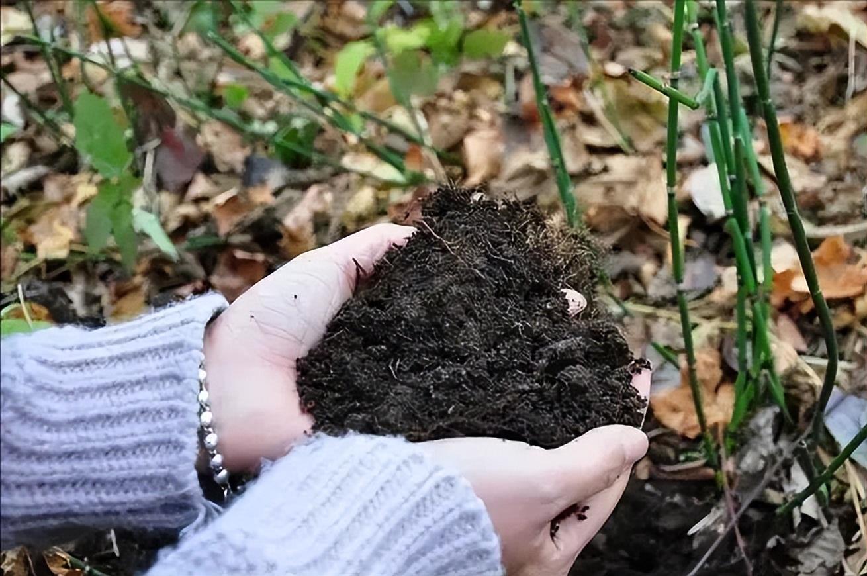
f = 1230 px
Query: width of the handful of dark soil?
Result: Around 12.0 cm across.
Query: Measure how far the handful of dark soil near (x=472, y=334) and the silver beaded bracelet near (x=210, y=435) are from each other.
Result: Somewhere around 10.3 cm.
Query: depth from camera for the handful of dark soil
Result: Roughly 46.1 cm.
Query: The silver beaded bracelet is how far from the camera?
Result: That's 44.8 cm.
